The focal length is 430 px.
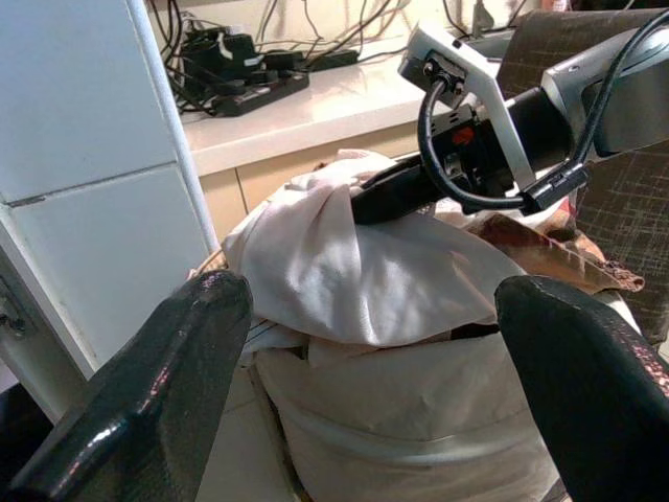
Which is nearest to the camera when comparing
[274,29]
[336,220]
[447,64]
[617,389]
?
[617,389]

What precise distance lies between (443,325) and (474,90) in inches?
5.46

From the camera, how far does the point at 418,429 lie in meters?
0.317

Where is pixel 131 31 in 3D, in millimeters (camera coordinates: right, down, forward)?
(-140, -149, 288)

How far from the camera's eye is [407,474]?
350 millimetres

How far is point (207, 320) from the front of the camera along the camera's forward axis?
2.95 inches

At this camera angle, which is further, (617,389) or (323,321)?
(323,321)

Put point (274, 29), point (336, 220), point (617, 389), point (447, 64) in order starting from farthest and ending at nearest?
point (274, 29) > point (336, 220) > point (447, 64) > point (617, 389)

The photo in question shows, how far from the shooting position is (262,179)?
0.718 metres

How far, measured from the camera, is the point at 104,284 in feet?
1.147

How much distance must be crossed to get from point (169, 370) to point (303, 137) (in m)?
0.673

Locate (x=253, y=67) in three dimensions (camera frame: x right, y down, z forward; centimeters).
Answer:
(-17.4, -38.1, 88.2)

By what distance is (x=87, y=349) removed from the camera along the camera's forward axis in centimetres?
36.0

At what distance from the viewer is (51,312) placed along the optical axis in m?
0.328

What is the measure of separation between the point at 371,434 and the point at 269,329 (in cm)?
12.4

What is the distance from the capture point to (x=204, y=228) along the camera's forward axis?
0.371 m

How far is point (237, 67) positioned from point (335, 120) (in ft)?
1.000

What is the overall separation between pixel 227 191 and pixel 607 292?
55.2 centimetres

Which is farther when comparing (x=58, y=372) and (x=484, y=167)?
(x=58, y=372)

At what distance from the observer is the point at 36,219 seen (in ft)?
1.008

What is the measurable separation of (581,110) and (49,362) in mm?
422

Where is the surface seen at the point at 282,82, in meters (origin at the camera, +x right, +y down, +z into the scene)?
(-0.110, -0.339, 0.855)
